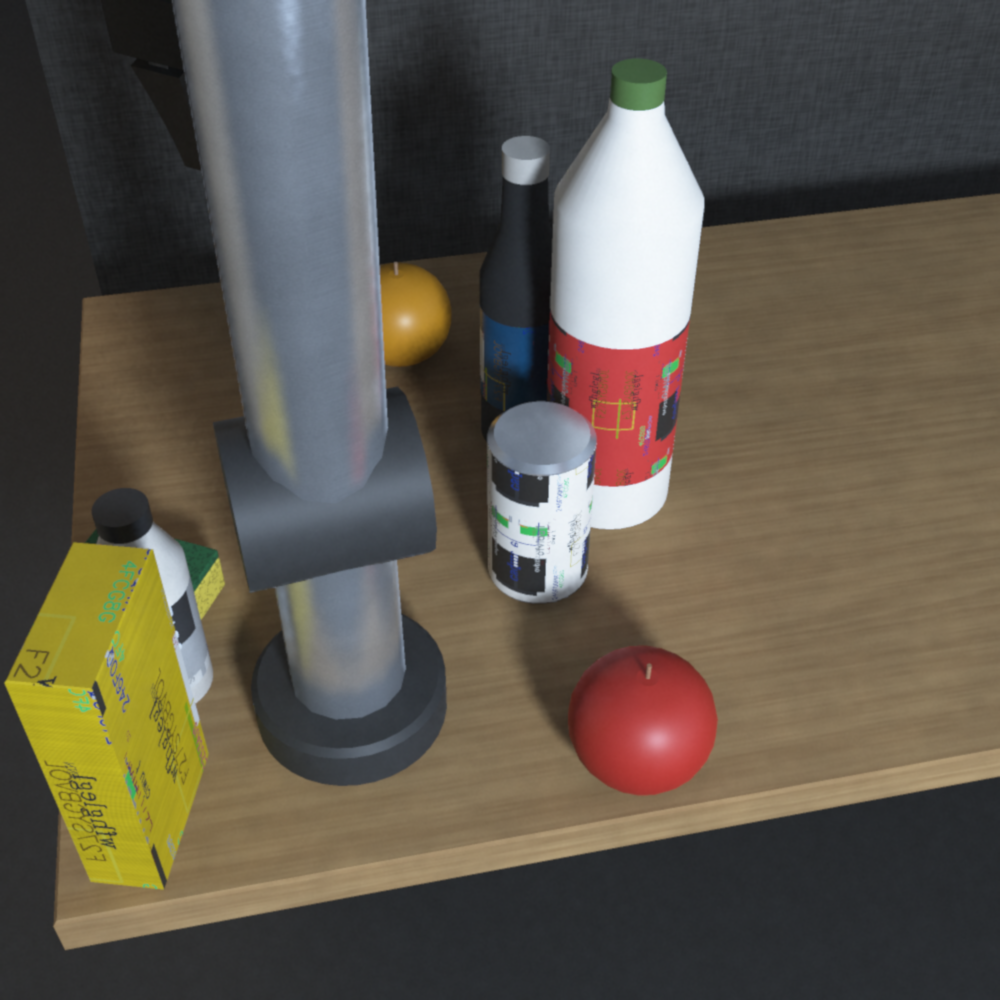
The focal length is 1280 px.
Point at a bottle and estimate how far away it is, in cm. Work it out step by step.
Location: (625, 292)
Edge pixels: (551, 290), (692, 296)
Size in pixels = √((692 - 551)² + (296 - 290)²) = 141 px
Actual size ≈ 8.5 cm
Depth = focal length × actual size / size in pixels = 1280 × 8.5 / 141 = 77.2 cm
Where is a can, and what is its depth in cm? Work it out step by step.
Location: (540, 500)
Edge pixels: (542, 402), (542, 603)
Size in pixels = 603 - 402 = 201 px
Actual size ≈ 13.2 cm
Depth = focal length × actual size / size in pixels = 1280 × 13.2 / 201 = 84.1 cm
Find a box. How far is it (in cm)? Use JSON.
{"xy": [112, 713], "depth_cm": 59.2}
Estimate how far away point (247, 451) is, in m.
0.60
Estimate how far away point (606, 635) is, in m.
0.81
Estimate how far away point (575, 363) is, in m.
0.80
